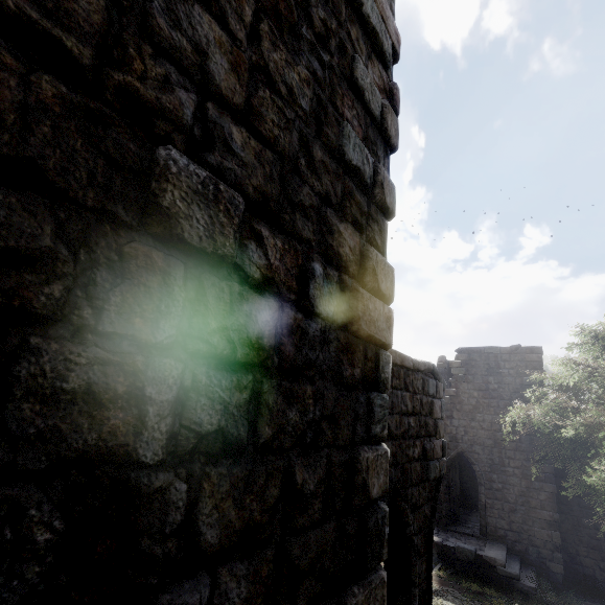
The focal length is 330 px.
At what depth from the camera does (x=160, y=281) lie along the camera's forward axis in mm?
1332

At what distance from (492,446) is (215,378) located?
20.4 metres

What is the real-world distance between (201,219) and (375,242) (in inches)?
76.1

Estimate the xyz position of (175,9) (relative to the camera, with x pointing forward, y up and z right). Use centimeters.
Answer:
(153, 130, -57)

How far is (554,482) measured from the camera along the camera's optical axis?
1563 cm

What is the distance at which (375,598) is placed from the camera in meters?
2.30

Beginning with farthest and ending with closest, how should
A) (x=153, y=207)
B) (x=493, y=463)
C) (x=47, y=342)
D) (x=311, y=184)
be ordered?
(x=493, y=463) → (x=311, y=184) → (x=153, y=207) → (x=47, y=342)

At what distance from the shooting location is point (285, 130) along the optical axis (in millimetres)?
2098

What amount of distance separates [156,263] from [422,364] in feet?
21.6

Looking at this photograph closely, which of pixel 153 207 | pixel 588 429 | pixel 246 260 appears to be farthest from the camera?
pixel 588 429

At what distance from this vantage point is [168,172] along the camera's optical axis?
132 centimetres

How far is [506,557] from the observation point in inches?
578

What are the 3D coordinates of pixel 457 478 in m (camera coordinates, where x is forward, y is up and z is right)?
(18.90, -10.14, 8.92)

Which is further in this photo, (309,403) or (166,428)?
(309,403)

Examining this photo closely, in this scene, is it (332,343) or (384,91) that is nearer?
(332,343)

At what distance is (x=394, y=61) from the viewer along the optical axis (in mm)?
3935

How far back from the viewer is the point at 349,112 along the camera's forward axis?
9.32ft

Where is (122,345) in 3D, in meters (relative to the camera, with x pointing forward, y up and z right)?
(1.19, -0.15, -0.64)

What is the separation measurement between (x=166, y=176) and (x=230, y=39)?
102 cm

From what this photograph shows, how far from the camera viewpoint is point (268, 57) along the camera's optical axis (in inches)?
80.0

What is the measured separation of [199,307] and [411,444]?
19.3 feet

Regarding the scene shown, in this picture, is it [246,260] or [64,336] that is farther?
[246,260]

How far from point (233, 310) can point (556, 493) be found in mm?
21838
